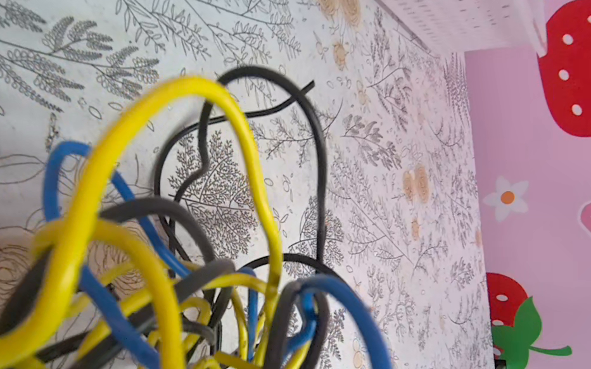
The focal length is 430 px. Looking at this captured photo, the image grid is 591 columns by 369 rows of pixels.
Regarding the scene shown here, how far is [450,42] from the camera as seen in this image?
49.4cm

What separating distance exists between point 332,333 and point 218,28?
180 millimetres

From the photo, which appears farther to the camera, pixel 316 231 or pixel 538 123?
pixel 538 123

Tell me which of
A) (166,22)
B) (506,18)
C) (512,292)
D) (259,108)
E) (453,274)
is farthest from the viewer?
(512,292)

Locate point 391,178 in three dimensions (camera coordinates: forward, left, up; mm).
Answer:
(394, -83, 1)

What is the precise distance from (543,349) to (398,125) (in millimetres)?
448

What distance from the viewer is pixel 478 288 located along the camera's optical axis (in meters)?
0.59

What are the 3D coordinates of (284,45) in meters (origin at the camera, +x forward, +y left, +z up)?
(0.282, 0.009, 0.076)

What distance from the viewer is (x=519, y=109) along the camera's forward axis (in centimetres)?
70.6

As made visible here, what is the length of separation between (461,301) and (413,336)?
0.17m

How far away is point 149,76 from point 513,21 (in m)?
0.34

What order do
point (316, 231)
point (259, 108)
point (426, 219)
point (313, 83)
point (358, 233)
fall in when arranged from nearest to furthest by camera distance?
1. point (259, 108)
2. point (316, 231)
3. point (313, 83)
4. point (358, 233)
5. point (426, 219)

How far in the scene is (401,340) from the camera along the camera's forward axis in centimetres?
35.7

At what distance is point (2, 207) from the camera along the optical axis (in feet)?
0.41

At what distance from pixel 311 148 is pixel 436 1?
0.19m

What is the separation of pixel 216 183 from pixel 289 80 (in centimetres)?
9.6

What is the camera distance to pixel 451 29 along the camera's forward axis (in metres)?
0.46

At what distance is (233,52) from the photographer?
239 mm

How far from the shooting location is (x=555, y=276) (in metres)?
0.65

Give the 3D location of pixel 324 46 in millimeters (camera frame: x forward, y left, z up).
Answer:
(325, -17, 86)

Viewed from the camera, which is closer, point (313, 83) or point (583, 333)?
point (313, 83)

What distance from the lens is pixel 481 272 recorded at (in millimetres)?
609

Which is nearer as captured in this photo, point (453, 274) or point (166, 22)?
point (166, 22)
